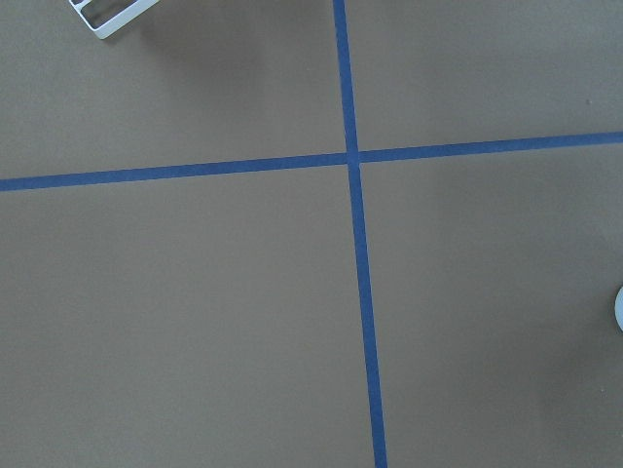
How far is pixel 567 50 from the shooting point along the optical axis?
38.9cm

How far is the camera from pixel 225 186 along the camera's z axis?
37.7 centimetres

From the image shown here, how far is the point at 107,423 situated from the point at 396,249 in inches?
10.76

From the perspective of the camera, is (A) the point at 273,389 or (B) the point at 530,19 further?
(B) the point at 530,19

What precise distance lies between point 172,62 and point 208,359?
250mm

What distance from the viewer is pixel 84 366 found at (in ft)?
1.20

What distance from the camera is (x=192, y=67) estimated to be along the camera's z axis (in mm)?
384

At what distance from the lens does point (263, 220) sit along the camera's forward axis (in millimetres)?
376

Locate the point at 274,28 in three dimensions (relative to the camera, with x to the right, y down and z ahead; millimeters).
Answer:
(-32, -177, 387)

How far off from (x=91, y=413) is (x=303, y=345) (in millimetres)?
179

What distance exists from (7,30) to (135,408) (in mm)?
336

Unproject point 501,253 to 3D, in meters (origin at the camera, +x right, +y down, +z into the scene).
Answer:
(0.158, 0.014, 0.377)

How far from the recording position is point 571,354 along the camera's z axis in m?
0.37

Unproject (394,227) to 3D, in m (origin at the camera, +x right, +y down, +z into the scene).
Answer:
(0.069, -0.007, 0.377)

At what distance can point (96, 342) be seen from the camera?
1.205 ft

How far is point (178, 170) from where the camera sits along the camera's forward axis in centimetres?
37.8

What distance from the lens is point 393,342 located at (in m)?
0.37

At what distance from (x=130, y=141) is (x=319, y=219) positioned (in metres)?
0.17

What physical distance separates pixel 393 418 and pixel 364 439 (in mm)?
29
